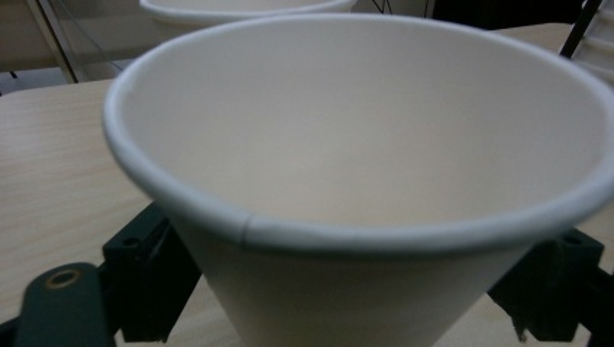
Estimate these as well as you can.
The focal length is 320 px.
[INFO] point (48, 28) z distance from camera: 114 cm.
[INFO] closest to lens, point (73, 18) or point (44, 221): Point (44, 221).
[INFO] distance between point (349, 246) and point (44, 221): 21 cm.
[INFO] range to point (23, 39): 115 cm.
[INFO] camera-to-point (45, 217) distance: 18 cm.
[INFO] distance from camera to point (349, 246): 4 cm.
